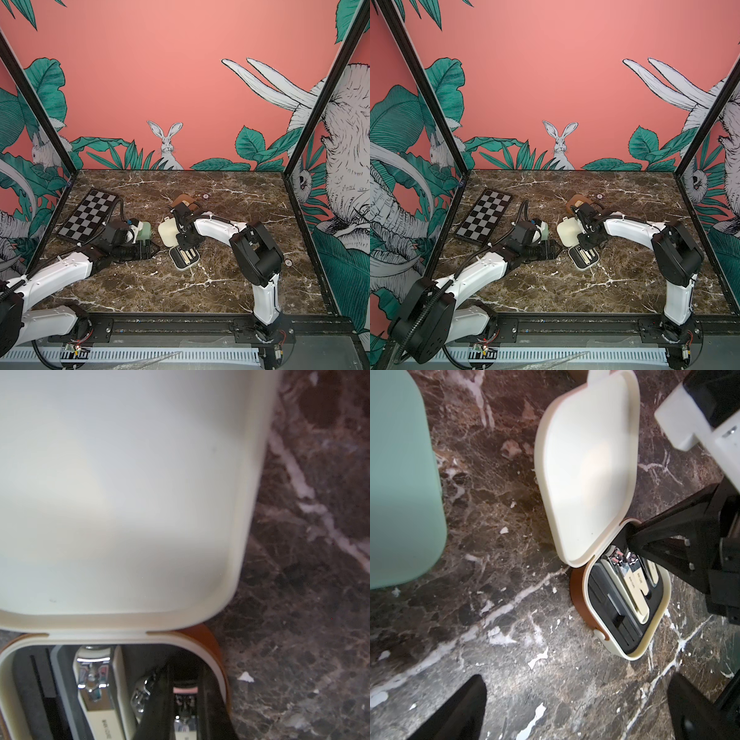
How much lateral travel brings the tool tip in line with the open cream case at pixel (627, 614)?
50 mm to the right
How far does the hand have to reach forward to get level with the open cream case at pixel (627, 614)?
102 mm
